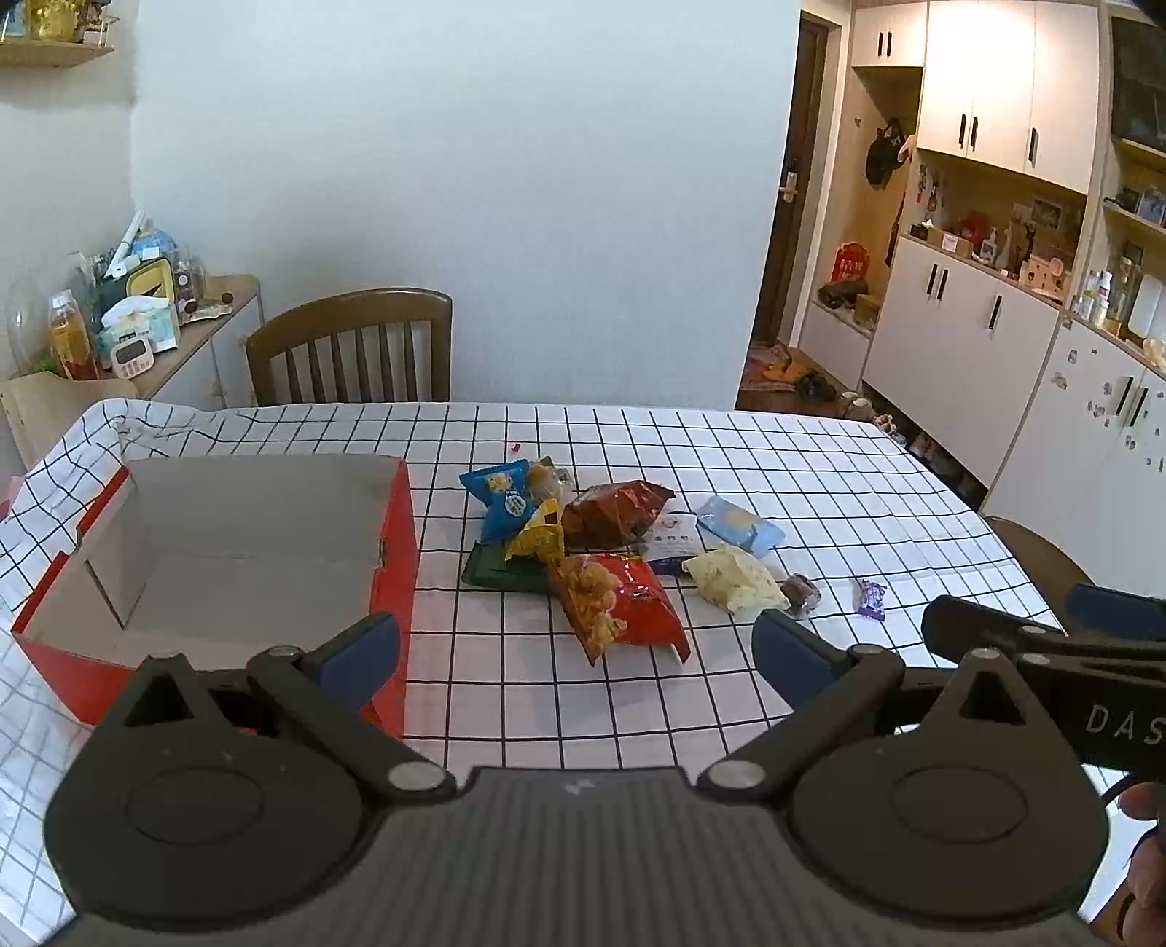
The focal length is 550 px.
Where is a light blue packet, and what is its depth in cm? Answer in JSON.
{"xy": [739, 524], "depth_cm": 52.3}
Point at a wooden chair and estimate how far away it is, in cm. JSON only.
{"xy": [353, 313], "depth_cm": 100.5}
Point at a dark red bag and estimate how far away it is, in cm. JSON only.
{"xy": [616, 511], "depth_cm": 45.5}
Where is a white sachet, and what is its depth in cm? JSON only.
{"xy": [675, 538], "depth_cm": 49.6}
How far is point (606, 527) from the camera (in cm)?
46.5
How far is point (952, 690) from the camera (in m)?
0.069
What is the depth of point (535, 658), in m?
0.395
